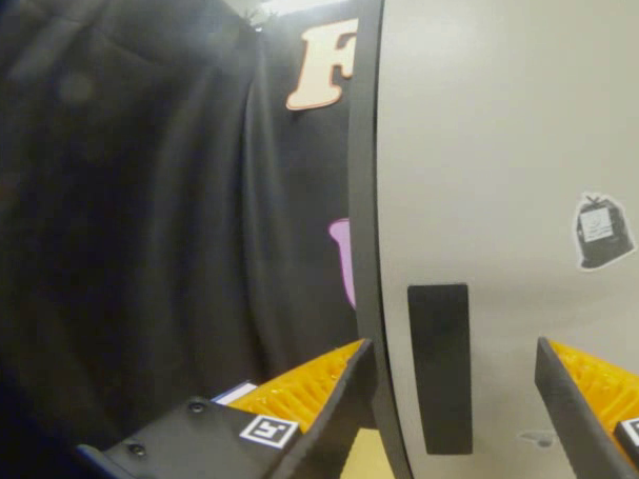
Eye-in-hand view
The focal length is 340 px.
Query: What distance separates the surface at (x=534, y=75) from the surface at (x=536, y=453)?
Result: 32.6 centimeters
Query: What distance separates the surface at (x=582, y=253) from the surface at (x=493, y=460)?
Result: 21.0 centimeters
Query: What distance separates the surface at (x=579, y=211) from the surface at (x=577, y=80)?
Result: 9.7 centimeters
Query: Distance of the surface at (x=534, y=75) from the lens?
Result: 15.4 centimeters
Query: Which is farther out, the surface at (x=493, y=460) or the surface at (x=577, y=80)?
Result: the surface at (x=493, y=460)
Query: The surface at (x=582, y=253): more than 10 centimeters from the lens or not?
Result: yes
